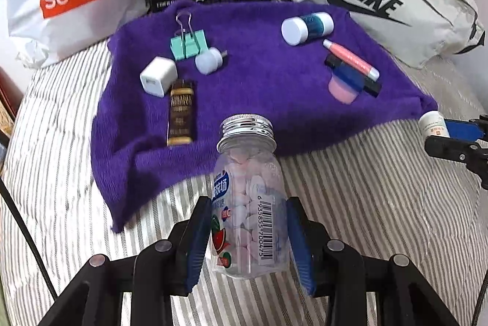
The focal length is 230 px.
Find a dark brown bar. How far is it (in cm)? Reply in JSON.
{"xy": [180, 118], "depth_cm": 19.1}
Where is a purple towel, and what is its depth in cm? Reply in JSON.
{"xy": [252, 95], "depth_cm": 22.5}
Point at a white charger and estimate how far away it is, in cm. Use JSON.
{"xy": [158, 75], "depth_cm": 19.5}
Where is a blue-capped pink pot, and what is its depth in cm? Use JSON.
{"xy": [344, 83], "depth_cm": 21.2}
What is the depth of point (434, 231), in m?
0.17
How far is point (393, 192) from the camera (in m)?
0.19
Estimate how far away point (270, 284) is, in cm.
14.4
